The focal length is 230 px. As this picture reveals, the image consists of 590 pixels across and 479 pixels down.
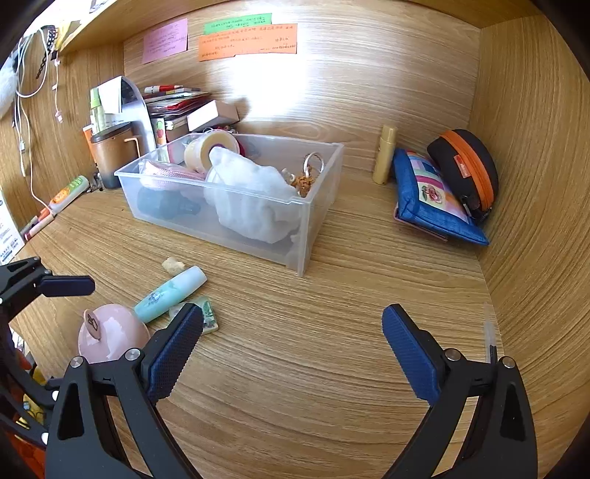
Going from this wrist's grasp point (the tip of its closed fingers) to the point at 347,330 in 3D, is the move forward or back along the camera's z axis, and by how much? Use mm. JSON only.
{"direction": "forward", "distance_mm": 35}

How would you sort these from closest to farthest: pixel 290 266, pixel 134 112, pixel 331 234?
1. pixel 290 266
2. pixel 331 234
3. pixel 134 112

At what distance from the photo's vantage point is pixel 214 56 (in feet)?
1.030

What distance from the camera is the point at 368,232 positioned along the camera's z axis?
0.258 m

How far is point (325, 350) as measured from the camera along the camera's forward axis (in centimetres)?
15.2

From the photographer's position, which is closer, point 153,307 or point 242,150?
point 153,307

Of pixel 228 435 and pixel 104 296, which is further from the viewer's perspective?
pixel 104 296

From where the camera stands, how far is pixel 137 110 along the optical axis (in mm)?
292

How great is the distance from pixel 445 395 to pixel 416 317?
0.142 metres

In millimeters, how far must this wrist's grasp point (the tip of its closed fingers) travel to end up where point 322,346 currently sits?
50

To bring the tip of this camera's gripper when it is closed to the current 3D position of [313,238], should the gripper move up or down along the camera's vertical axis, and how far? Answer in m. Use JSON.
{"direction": "up", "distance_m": 0.043}

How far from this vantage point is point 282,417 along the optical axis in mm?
113

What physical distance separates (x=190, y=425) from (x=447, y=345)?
205 millimetres

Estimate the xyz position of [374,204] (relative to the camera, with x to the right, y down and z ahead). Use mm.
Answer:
(119, -58, 307)

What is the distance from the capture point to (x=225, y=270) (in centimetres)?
20.6

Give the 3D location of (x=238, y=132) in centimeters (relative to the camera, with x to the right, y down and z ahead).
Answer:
(-10.6, -22.8, 41.3)

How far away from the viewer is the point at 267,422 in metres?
0.110

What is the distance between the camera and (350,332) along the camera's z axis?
16.3cm

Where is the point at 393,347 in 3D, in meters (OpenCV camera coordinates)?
(0.048, 0.048, 0.092)

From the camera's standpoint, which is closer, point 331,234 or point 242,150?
point 331,234

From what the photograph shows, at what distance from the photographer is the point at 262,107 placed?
1.217 feet

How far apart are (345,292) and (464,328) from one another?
0.126 meters

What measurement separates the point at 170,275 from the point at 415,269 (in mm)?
248

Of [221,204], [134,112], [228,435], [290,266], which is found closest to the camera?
[228,435]

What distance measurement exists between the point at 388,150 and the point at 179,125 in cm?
36.5

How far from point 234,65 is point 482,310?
0.535m

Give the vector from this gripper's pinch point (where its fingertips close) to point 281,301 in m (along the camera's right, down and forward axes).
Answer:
(-0.009, 0.010, 0.054)
